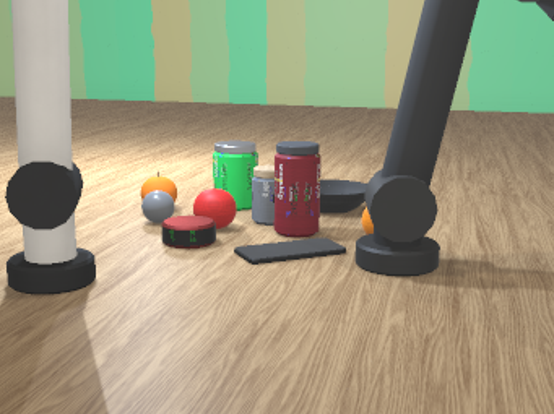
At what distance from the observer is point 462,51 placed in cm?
101.6

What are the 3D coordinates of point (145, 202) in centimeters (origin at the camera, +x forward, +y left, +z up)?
(132.5, 22.6, 0.8)

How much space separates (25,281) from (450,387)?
1.789ft

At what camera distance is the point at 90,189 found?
5.393 ft

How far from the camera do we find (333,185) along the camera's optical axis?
4.992 feet

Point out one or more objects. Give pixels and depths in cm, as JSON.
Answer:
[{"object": "can", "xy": [189, 231], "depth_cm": 117.4}, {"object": "jar", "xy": [264, 195], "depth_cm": 132.0}, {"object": "ball", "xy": [158, 207], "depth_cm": 131.7}]

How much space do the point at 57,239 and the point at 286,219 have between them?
1.303ft

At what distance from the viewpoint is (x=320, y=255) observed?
1.143 m

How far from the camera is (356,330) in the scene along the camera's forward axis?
85.4cm

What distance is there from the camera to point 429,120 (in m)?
1.026

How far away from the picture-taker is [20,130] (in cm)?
95.5

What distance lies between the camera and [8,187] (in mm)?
940

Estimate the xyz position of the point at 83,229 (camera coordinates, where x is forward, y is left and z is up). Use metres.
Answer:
(1.298, 0.325, -0.039)
